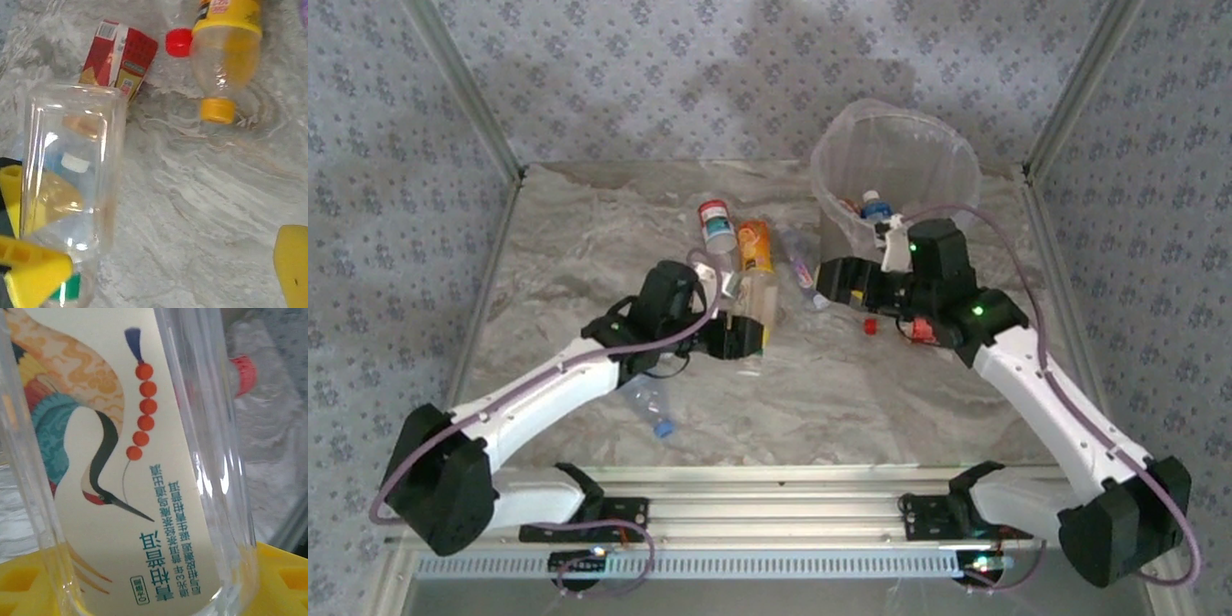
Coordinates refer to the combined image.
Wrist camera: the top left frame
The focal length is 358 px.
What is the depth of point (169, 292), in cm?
34.8
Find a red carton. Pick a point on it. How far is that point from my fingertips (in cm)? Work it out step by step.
Where the fingertips would meet: pixel (124, 245), depth ≈ 9.3 cm
Red carton: pixel (119, 59), depth ≈ 39.4 cm
Ahead = object depth - fingertip depth = 39.4 - 9.3 = 30.1 cm
Right of the fingertips ≈ -0.2 cm
Down from the fingertips ≈ -9.1 cm
Straight-line distance = sqrt(ahead^2 + right^2 + down^2) = sqrt(30.1^2 + (-0.2)^2 + (-9.1)^2) = 31.4 cm
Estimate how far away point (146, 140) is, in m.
0.415
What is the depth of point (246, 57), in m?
0.312
